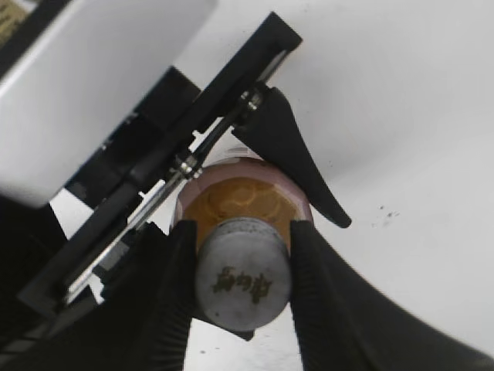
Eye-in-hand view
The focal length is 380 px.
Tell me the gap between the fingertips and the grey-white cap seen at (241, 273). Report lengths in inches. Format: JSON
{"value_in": 0.6}
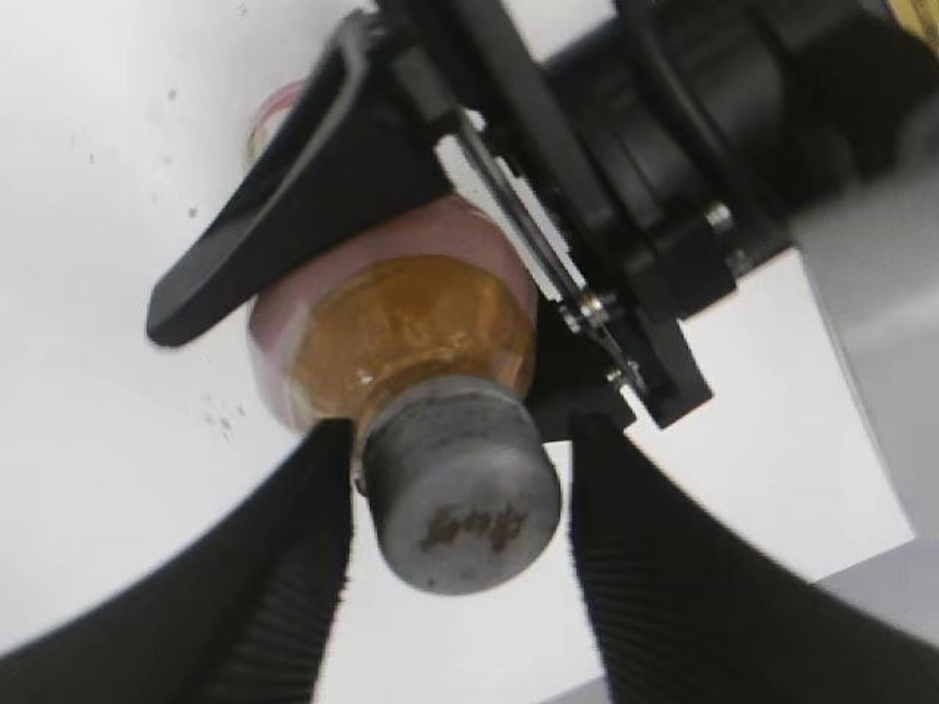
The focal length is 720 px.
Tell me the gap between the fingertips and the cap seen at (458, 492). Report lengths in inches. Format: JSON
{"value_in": 0.7}
